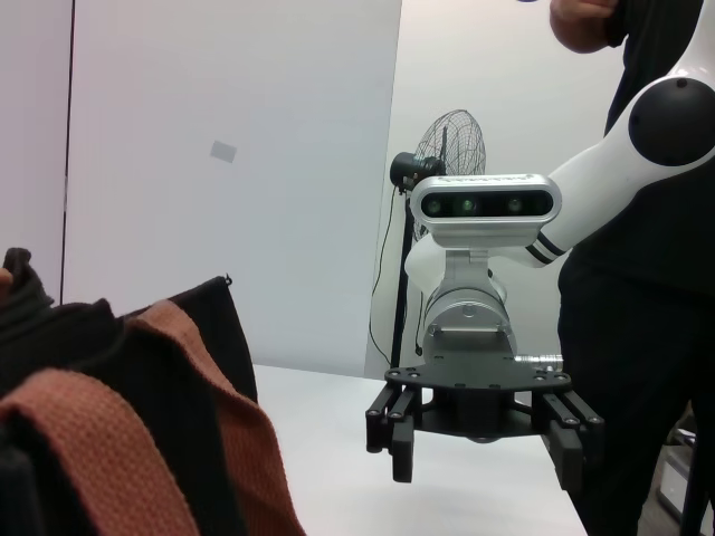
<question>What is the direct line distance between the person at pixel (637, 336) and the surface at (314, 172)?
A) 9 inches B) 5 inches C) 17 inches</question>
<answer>C</answer>
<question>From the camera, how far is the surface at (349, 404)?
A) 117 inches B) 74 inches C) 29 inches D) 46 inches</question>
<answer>C</answer>
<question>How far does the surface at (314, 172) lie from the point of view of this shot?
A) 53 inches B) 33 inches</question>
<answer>B</answer>
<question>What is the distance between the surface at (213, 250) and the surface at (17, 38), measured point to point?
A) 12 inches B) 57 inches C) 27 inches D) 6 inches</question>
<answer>A</answer>
